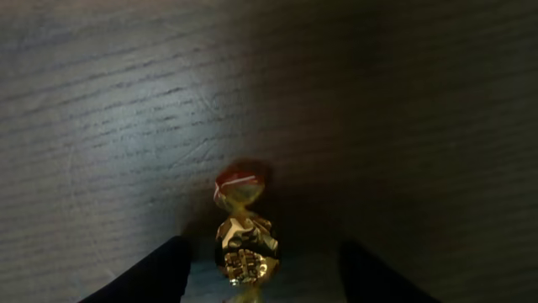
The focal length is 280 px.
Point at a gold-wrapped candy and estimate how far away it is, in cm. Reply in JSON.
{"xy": [247, 255], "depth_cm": 8.1}
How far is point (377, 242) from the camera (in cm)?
10.2
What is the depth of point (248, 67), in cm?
8.8
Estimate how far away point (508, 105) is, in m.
0.095
